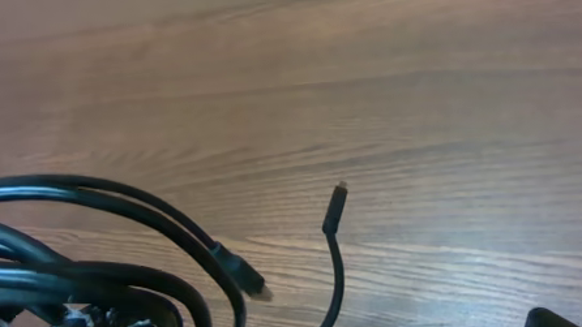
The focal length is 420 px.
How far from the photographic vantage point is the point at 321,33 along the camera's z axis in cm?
59.9

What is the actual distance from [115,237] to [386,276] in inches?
14.20

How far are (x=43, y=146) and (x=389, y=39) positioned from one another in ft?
1.87

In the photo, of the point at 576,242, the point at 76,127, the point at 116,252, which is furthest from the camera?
the point at 76,127

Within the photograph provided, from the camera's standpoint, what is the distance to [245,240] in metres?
0.49

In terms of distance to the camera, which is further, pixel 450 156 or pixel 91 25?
pixel 91 25

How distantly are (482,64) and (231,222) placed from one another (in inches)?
13.80

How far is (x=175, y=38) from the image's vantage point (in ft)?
2.35

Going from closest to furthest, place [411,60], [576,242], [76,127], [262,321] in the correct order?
[576,242] < [262,321] < [411,60] < [76,127]

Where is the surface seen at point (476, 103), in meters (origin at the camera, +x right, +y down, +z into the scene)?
(0.210, -0.068, 0.463)

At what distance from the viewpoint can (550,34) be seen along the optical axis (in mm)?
466

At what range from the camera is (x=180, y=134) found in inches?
24.08

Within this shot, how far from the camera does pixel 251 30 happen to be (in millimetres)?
656

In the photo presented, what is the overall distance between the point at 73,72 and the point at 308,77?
459 mm

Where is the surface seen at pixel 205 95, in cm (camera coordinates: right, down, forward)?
(-12.2, -9.8, 62.9)

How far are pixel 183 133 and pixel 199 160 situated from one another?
0.06 meters

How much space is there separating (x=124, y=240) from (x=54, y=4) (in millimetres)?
479

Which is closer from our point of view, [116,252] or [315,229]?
[315,229]

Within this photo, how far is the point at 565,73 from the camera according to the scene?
17.26 inches

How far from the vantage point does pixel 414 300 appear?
0.40 m

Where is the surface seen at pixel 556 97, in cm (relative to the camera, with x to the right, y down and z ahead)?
(28.4, -7.1, 43.1)

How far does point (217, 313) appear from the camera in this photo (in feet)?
1.53

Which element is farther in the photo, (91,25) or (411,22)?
(91,25)
